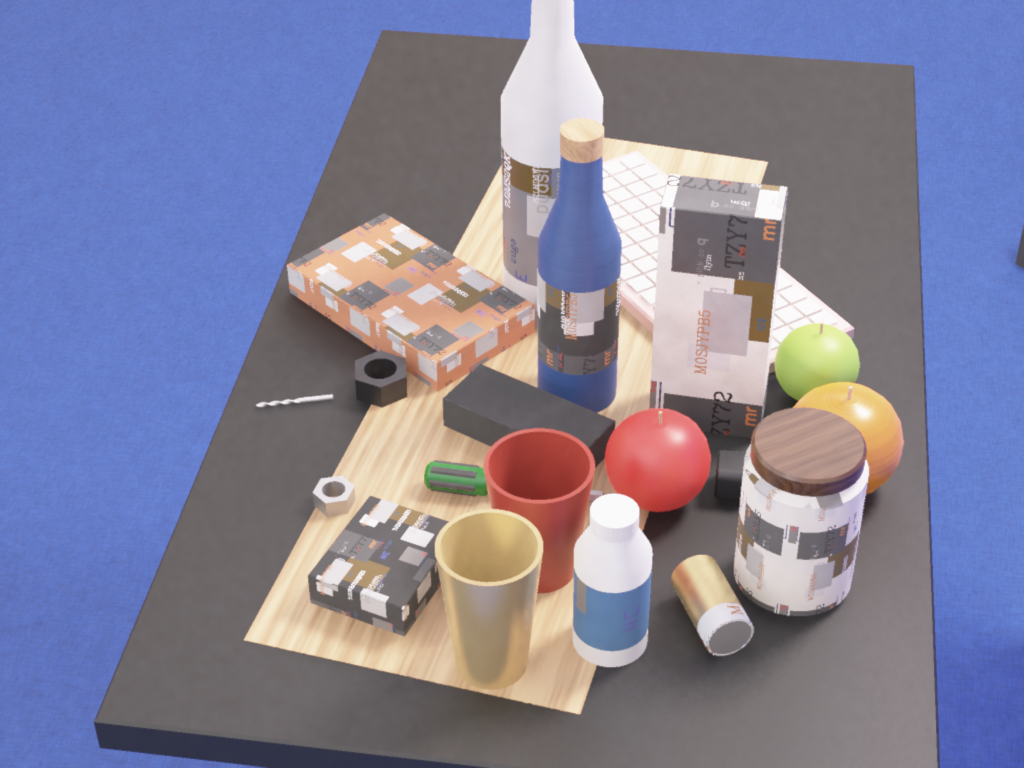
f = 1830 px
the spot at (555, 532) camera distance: 118.3 centimetres
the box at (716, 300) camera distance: 127.3 centimetres
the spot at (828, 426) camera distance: 116.9 centimetres
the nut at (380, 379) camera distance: 137.0 centimetres
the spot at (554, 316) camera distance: 131.5 centimetres
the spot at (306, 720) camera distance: 114.5 centimetres
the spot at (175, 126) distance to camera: 318.8 centimetres
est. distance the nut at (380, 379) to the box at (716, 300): 26.5 centimetres
